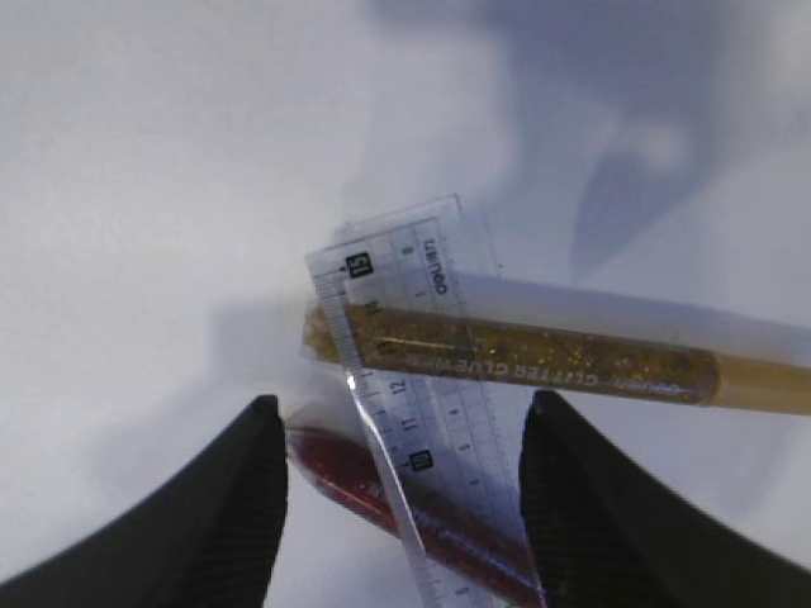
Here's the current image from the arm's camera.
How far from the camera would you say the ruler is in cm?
16.0 centimeters.

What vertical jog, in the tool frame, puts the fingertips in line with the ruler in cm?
2.8 centimeters down.

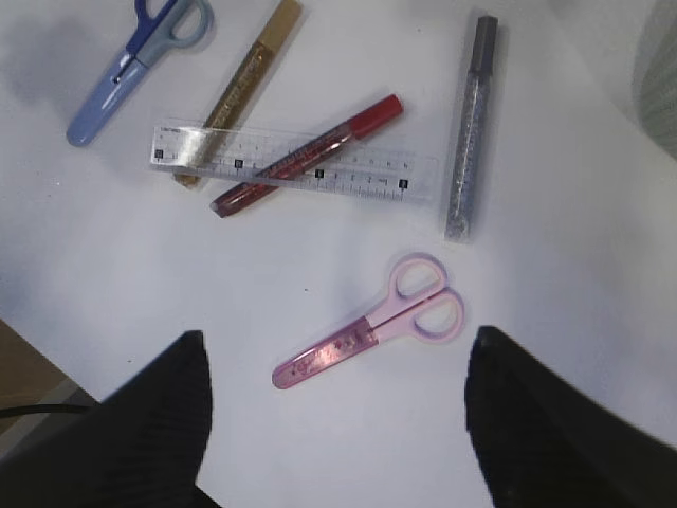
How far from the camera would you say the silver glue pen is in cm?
30.2 centimeters.

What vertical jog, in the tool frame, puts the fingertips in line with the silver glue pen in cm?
2.0 centimeters up.

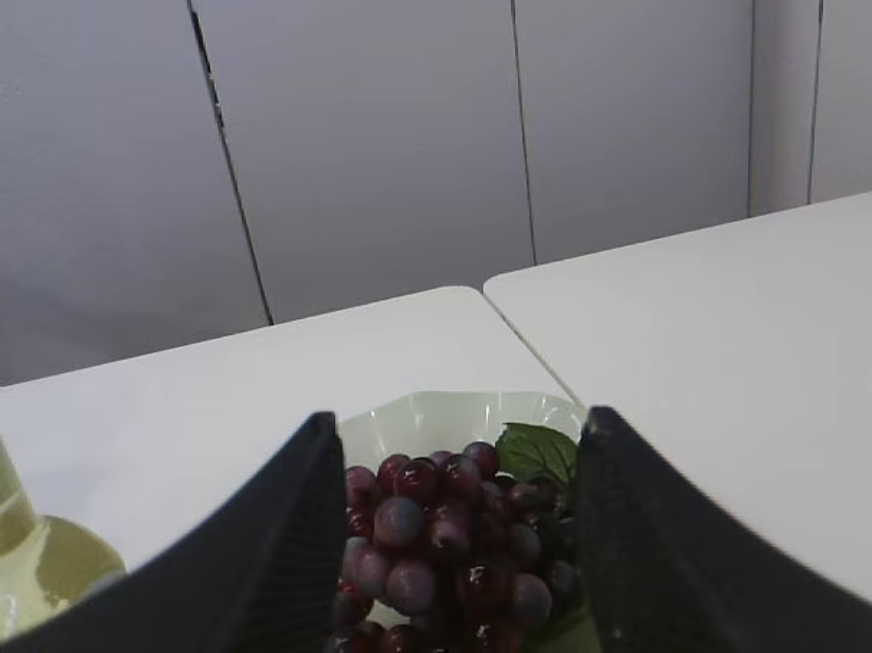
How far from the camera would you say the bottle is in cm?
19.6 centimeters.

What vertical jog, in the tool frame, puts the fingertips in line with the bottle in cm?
7.9 centimeters down.

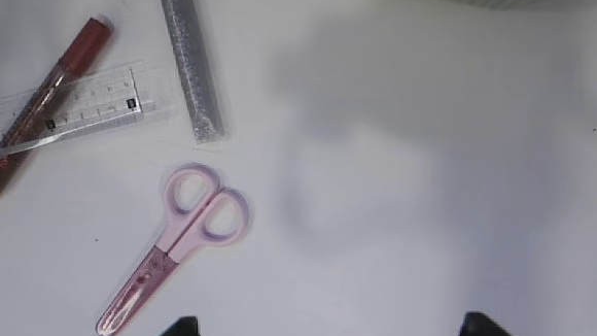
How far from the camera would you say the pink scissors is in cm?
30.0 centimeters.

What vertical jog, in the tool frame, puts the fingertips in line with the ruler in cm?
1.9 centimeters up.

